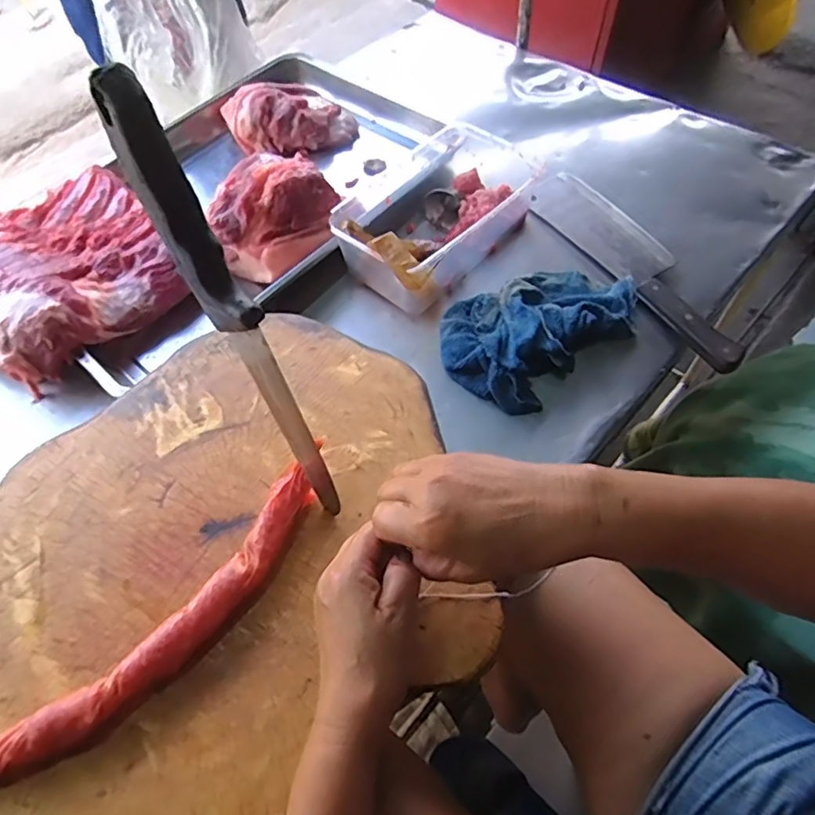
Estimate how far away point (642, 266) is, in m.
0.681
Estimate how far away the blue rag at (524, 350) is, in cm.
64.7
